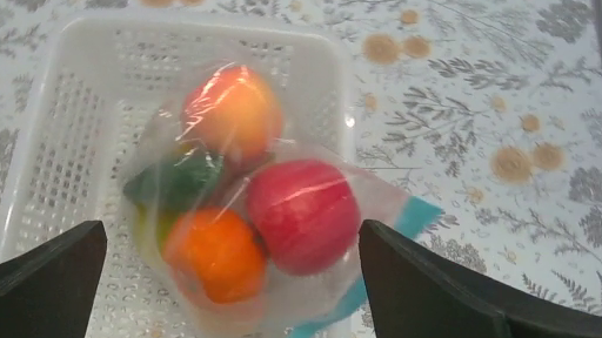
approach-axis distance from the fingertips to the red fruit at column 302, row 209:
8 cm.
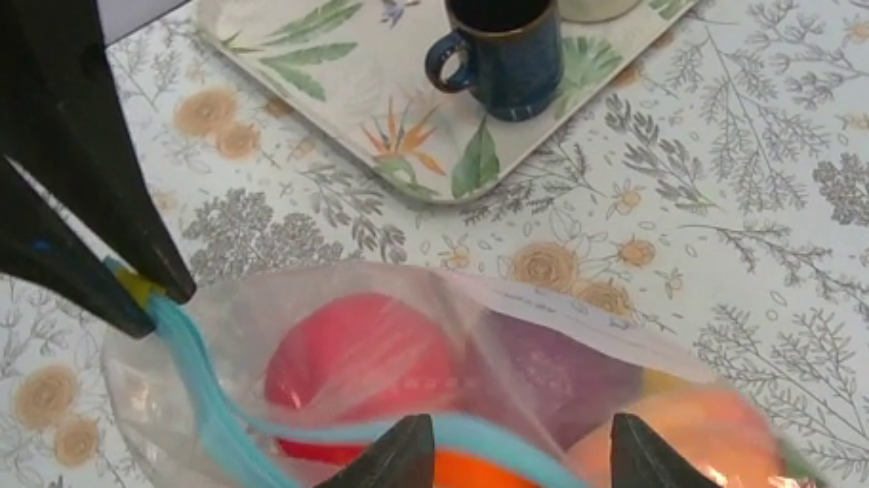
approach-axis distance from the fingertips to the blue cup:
36 cm.
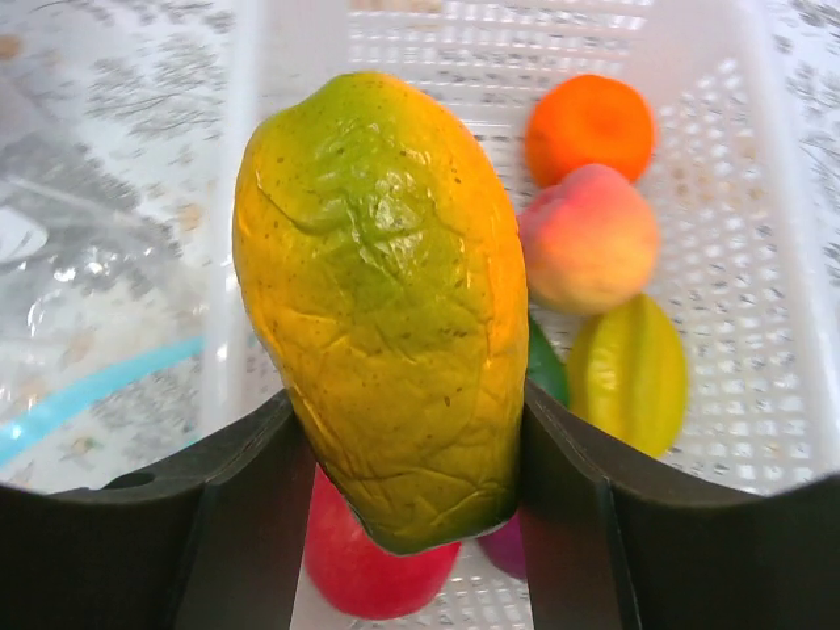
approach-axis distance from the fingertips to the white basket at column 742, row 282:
16 cm.
